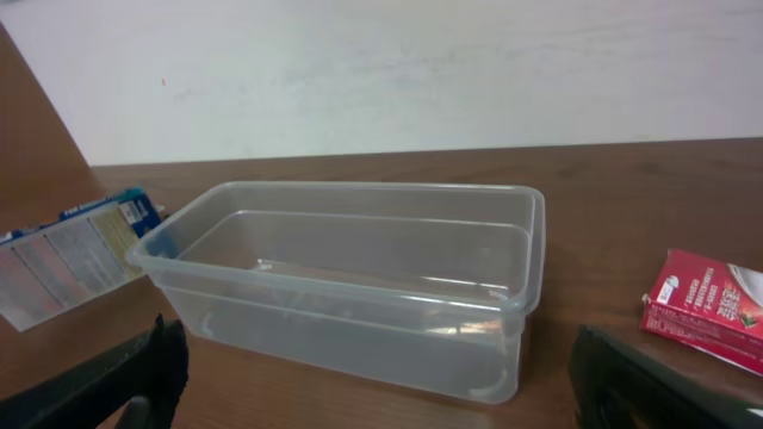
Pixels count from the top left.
> How much further along its pointing direction must the tool tip go to reach the level of the red box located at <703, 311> in inches? Leave out the unit.
5.0
> Robot self-check: advance 8 inches in gripper direction; still short of the container located at <277, 297>? (Y/N)
N.
> The container located at <277, 297>, relative to the gripper: left side or right side?
left
